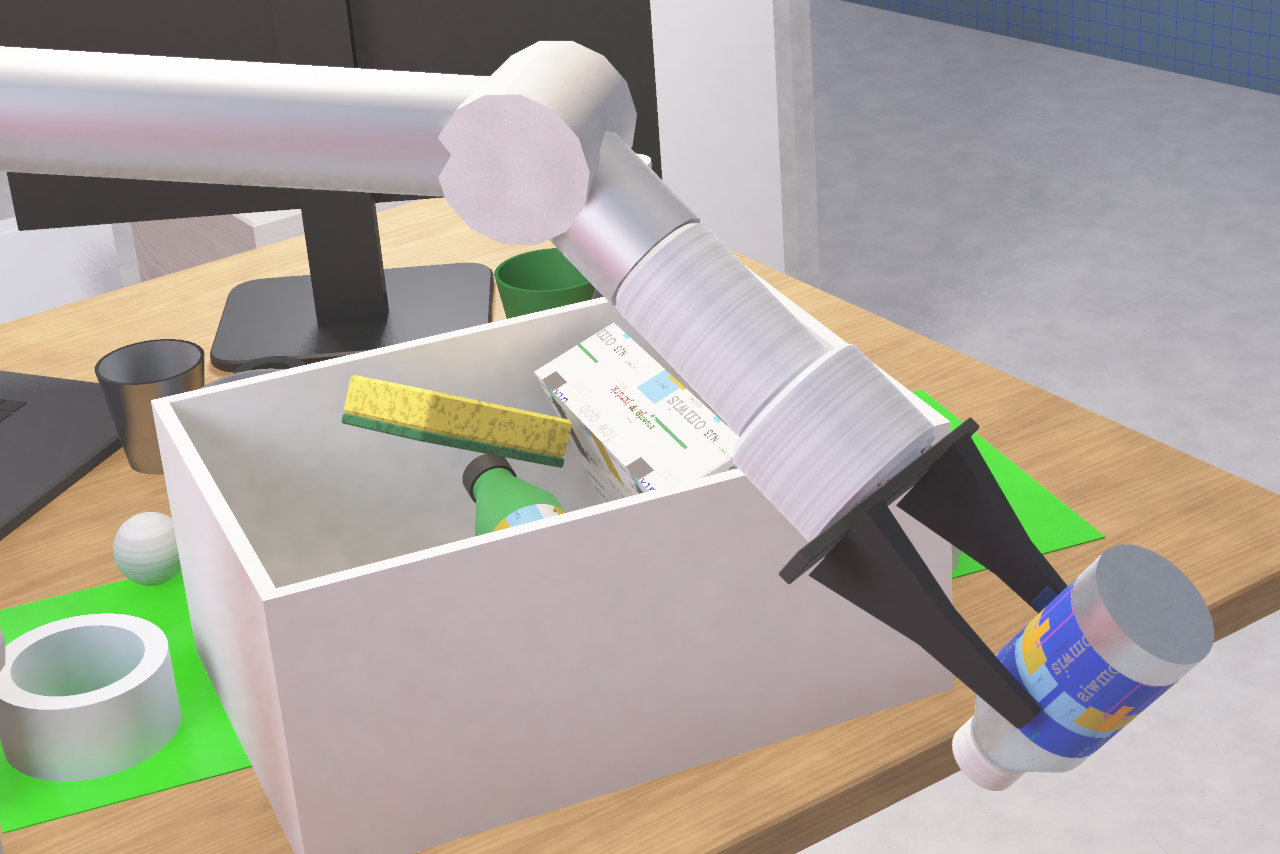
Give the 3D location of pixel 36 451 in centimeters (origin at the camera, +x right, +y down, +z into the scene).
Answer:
(-43.3, 1.8, 164.2)

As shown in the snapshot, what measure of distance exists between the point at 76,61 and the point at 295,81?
0.280ft

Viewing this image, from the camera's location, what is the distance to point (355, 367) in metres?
1.358

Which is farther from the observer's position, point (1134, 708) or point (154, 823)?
point (154, 823)

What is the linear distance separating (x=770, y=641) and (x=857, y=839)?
1.503 meters

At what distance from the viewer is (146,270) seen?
3.360m

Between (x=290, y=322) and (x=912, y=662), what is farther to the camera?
(x=290, y=322)

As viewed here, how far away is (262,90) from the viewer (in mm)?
895

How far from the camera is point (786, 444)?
0.869 metres

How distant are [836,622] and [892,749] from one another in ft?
0.252

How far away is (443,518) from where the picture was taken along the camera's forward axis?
4.666 feet

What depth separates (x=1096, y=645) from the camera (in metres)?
0.828

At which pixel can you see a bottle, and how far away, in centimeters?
(1090, 666), 83.3 centimeters

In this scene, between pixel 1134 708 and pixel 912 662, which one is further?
pixel 912 662

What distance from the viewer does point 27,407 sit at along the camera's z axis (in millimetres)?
1711

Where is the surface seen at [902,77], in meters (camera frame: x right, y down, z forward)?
(0.600, -0.799, 5.232)

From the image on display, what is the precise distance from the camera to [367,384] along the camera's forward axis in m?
1.282

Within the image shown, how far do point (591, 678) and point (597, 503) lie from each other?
0.274m
